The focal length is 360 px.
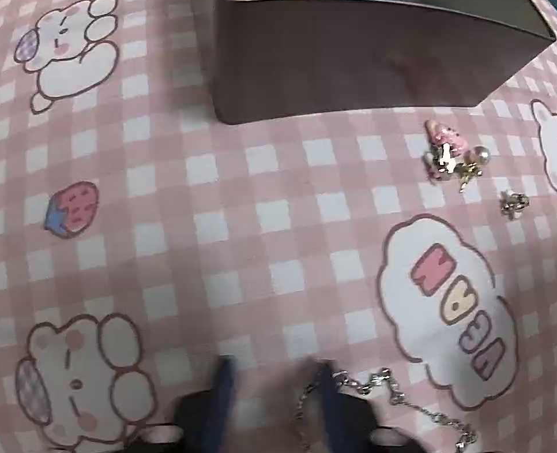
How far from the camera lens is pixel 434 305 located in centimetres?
13.7

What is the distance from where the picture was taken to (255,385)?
120 millimetres

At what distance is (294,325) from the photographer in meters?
0.13

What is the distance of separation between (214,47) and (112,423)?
136mm

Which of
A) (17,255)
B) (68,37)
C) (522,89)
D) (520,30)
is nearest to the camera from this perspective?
(520,30)

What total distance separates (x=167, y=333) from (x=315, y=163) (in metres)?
0.09

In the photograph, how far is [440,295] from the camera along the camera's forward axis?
138 mm

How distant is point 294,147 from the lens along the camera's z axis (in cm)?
14.4

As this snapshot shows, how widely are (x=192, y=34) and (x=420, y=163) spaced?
0.404ft

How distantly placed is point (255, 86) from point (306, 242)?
61 millimetres

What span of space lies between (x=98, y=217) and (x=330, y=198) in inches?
3.61

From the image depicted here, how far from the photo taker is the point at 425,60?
11.9 centimetres

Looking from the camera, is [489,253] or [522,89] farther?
[522,89]

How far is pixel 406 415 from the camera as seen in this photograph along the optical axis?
0.12 metres

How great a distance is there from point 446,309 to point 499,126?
11.1cm

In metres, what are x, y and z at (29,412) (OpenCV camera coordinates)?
(-0.103, 0.071, 0.103)

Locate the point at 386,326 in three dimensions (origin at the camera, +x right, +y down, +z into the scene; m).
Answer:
(0.043, 0.038, 0.132)

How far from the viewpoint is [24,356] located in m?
0.11

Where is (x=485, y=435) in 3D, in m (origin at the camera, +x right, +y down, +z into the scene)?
(0.101, 0.096, 0.126)

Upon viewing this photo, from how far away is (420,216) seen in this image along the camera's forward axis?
145 millimetres

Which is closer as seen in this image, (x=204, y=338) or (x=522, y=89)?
(x=204, y=338)

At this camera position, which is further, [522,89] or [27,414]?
[522,89]

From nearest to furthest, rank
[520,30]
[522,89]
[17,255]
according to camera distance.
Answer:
[520,30], [17,255], [522,89]
